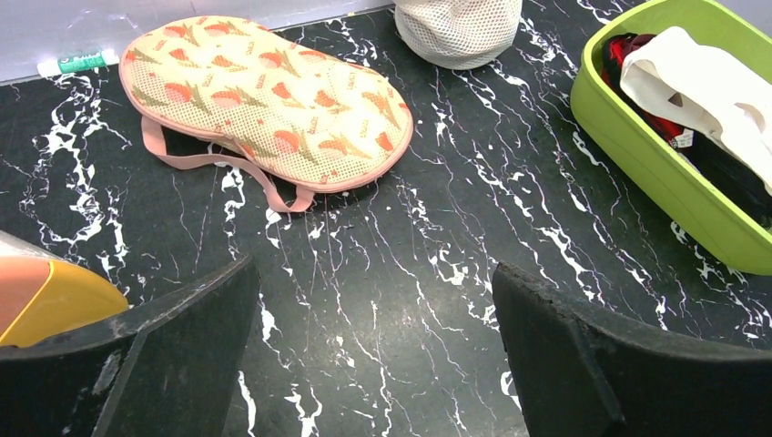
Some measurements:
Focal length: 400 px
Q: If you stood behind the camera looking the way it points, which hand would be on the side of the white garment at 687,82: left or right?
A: right
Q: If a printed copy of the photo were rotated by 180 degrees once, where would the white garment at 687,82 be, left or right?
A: left
